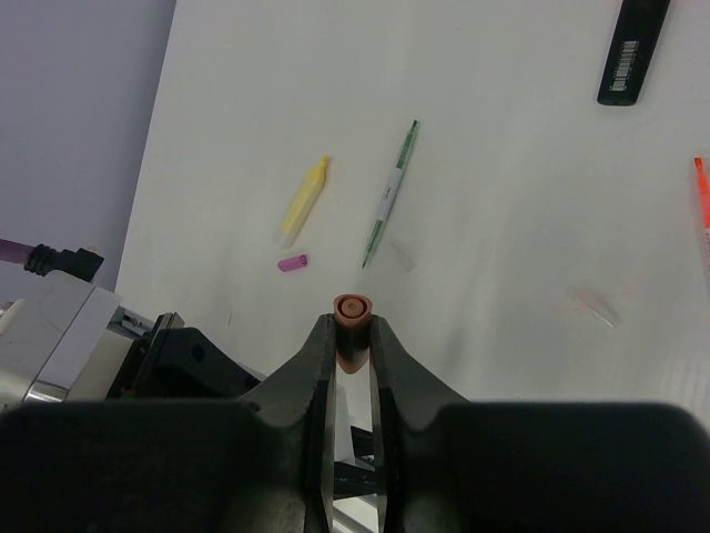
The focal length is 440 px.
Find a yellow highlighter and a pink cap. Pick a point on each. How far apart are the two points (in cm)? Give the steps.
Yellow highlighter: pixel (314, 180), depth ≈ 43.2 cm
Pink cap: pixel (296, 261), depth ≈ 43.9 cm
Offset across the image ≈ 8.2 cm
Depth offset = 43.9 − 43.2 = 0.7 cm
Total distance = √(offset across the image² + depth offset²) = √(8.2² + 0.7²) = 8.2 cm
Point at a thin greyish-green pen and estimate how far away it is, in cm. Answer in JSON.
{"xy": [395, 178], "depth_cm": 38.3}
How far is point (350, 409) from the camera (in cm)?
39.3
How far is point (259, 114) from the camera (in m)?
0.508
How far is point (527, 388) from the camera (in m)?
0.307
